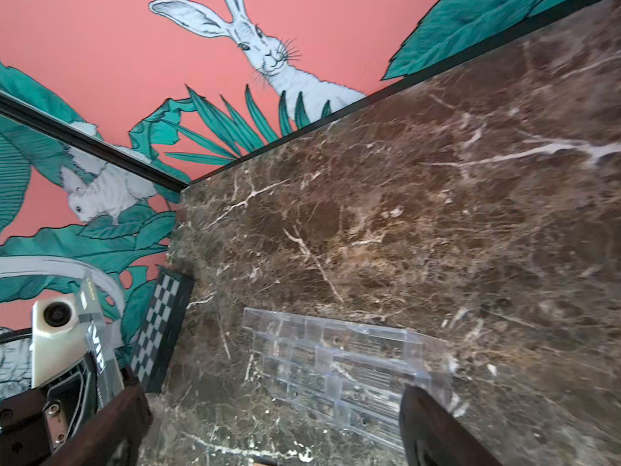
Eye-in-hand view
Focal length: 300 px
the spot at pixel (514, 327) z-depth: 0.284 meters.
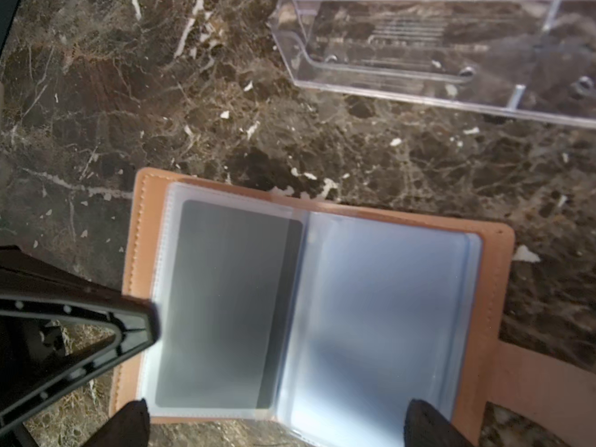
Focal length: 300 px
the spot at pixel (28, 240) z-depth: 0.251 meters.
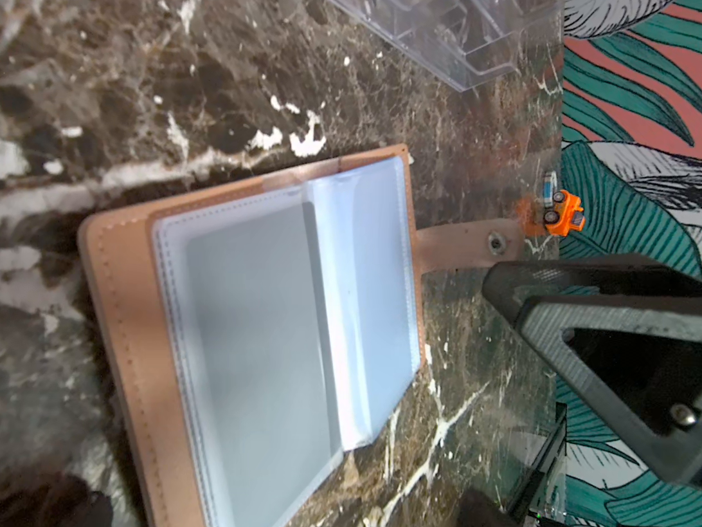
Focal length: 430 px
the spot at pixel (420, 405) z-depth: 0.243 meters.
